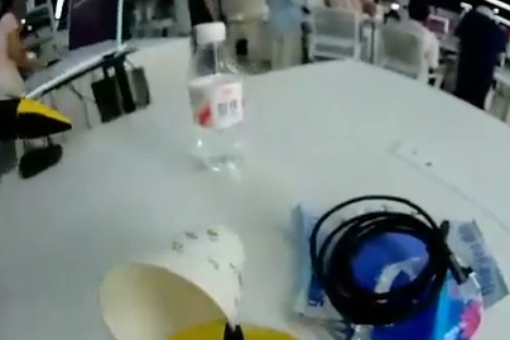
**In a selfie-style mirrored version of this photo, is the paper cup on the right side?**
Yes

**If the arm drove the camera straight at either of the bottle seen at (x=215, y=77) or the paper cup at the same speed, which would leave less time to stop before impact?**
The paper cup

